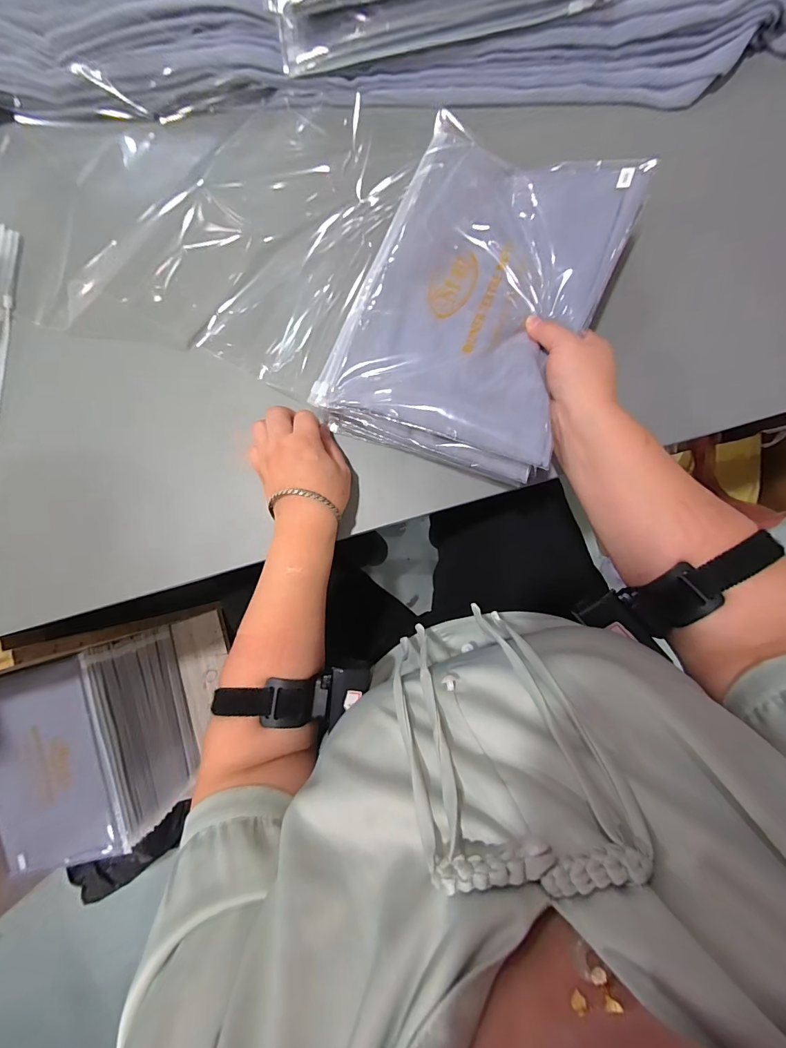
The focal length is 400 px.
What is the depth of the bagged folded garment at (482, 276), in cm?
34.7
